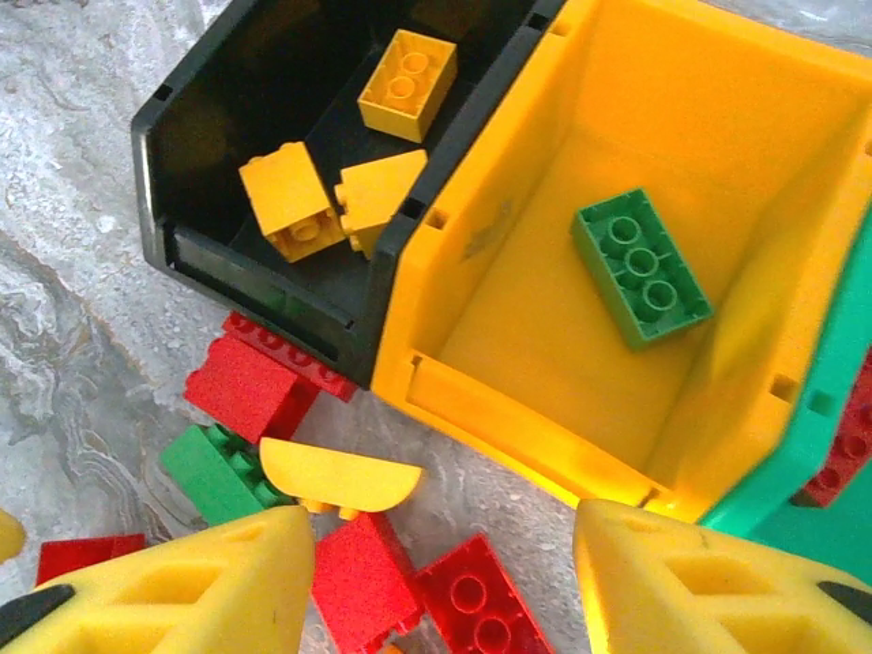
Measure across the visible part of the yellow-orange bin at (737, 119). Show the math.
Physical size ≈ 12.1 cm
Opposite edges: (449, 182), (822, 318)
Size in pixels = √((822 − 449)² + (318 − 182)²) = 397 px
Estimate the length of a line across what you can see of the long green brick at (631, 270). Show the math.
Physical size ≈ 3.6 cm
Opposite edges: (598, 288), (677, 246)
Size in pixels = √((677 − 598)² + (288 − 246)²) = 89 px
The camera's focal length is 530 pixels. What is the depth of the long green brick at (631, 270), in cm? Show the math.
Distance from the camera = focal length × physical size ÷ size in pixels = 530 × 3.6 ÷ 89 = 21.4 cm
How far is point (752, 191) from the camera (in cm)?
24.3
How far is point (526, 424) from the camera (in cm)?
18.7
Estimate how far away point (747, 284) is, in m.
0.209
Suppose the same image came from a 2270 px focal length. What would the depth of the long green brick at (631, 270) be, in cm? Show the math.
Distance from the camera = focal length × physical size ÷ size in pixels = 2270 × 3.6 ÷ 89 = 91.8 cm
